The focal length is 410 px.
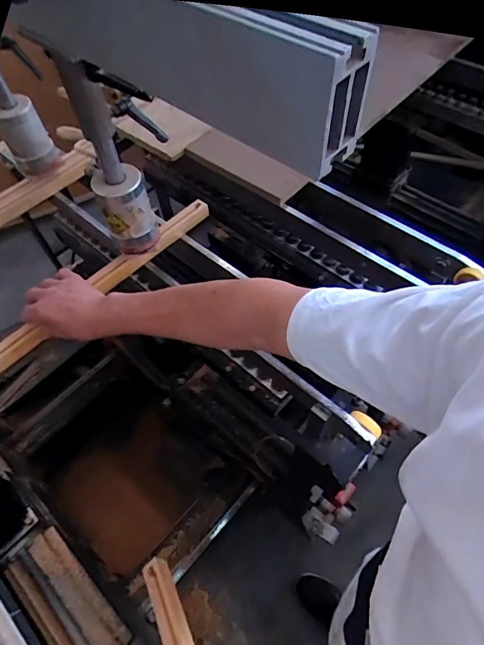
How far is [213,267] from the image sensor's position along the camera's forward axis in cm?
69.5

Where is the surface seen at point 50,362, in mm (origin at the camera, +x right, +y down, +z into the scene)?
(-773, 160, 1644)

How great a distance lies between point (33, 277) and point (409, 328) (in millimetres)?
2334

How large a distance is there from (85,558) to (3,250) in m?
1.730

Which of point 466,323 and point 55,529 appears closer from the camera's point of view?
point 466,323

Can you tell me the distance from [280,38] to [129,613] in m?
1.042

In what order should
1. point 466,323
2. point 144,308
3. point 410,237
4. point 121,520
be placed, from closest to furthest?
1. point 466,323
2. point 144,308
3. point 410,237
4. point 121,520

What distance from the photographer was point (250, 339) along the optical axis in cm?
42.1

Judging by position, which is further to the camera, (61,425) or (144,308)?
(61,425)

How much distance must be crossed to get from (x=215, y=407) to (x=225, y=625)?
71.0 cm

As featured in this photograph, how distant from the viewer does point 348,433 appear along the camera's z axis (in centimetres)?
52.7

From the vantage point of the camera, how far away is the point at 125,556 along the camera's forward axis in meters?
1.417

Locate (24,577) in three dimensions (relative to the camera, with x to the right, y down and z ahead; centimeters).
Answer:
(-43.9, 51.6, 82.2)

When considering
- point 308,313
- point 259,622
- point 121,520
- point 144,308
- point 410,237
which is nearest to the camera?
point 308,313

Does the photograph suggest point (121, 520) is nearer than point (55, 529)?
No

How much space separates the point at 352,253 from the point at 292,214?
0.460 ft

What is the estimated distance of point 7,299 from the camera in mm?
2269

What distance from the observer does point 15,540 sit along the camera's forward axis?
836mm

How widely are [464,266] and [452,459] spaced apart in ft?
1.726

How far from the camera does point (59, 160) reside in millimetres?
775

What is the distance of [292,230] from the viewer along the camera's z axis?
781 mm

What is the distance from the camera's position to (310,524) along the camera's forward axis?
1.114 m

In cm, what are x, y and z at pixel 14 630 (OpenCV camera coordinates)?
(-30.0, 40.6, 53.6)
